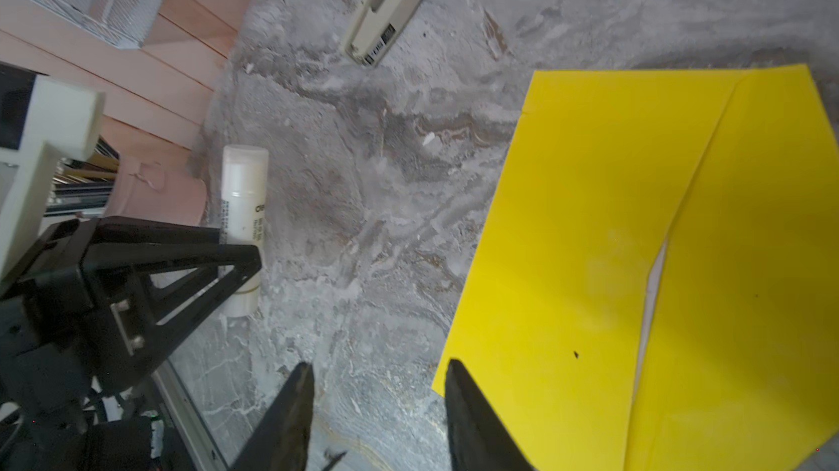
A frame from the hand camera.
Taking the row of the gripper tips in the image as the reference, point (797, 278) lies above it.
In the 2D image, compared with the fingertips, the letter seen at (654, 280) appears higher.
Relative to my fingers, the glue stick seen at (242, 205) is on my left.
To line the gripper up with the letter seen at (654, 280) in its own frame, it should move 14.3 centimetres to the right and 2.8 centimetres down.
